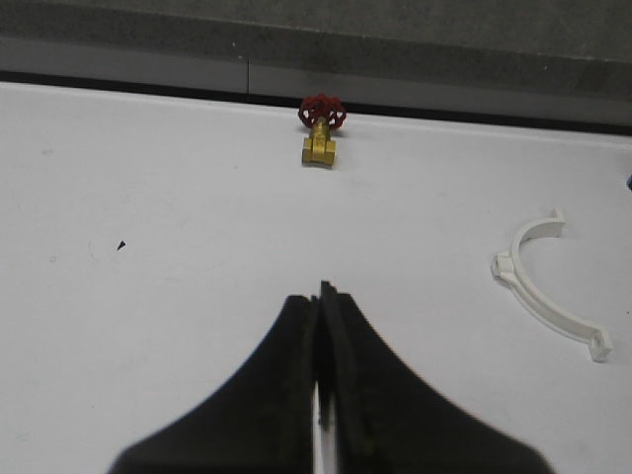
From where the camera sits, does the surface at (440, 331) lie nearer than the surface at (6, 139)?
yep
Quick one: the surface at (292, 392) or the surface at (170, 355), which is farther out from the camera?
the surface at (170, 355)
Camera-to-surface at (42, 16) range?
~49.9 cm
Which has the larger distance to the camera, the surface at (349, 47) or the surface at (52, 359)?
the surface at (349, 47)
